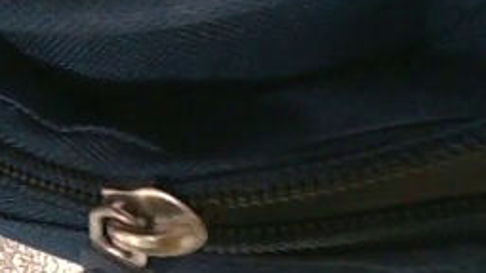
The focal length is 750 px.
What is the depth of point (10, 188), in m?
0.110
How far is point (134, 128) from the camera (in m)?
0.104
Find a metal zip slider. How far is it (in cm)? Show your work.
Position in the image: (149, 226)
Edges: (90, 226), (204, 226)
Span in pixels = 204 - 90 = 114 px
Physical span ≈ 1.6 cm
Depth = focal length · physical span / span in pixels = 750 · 1.6 / 114 = 10.5 cm
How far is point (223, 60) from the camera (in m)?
0.095
